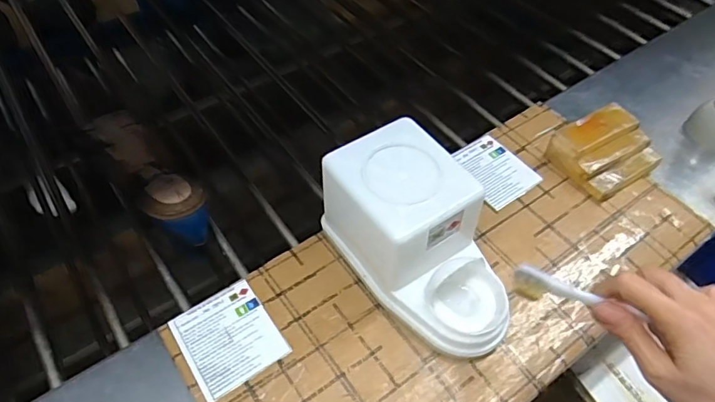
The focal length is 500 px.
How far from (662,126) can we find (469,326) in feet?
1.31

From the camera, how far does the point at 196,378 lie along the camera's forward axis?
1.340 ft

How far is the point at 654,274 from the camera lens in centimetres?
34.4

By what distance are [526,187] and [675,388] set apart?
266mm

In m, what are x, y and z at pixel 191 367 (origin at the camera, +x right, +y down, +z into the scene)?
(-0.137, 0.138, 0.414)

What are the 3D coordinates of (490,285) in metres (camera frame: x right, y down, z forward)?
(0.115, 0.073, 0.433)

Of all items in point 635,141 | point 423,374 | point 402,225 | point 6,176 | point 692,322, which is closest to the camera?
point 692,322

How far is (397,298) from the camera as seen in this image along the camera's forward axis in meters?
0.43

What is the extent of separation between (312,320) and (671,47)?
659mm

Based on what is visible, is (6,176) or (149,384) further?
(6,176)

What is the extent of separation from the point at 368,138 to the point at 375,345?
17.8 centimetres

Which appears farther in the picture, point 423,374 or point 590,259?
point 590,259

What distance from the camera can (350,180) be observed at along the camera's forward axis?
402 millimetres

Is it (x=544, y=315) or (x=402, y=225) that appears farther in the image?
(x=544, y=315)

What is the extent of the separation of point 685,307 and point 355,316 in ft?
0.81

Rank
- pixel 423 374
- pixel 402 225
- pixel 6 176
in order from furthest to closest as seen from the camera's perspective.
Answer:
pixel 6 176 > pixel 423 374 > pixel 402 225

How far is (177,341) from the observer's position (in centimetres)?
42.8

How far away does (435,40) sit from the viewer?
2.882ft

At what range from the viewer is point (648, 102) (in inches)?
25.13

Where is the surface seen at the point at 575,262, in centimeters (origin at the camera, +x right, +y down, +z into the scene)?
(20.9, 5.9, 48.2)

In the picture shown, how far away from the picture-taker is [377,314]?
1.454ft

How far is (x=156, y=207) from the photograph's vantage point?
0.51m

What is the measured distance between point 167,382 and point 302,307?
125 millimetres
